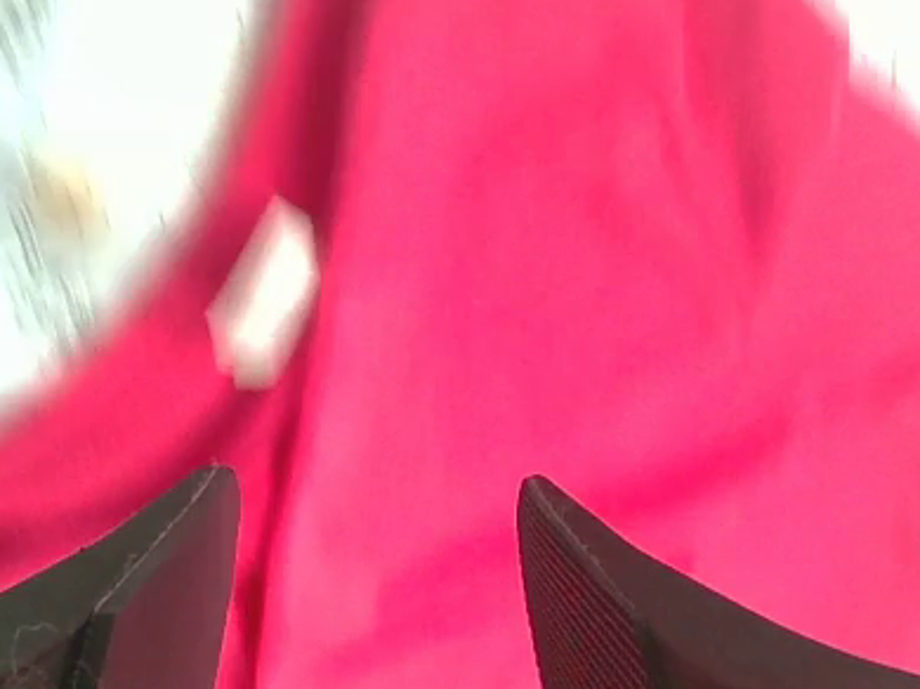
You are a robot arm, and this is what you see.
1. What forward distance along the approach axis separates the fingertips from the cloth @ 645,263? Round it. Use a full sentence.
The fingertips would draw even with the cloth @ 645,263 after a forward move of 0.09 meters.
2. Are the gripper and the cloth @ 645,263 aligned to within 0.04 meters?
No.
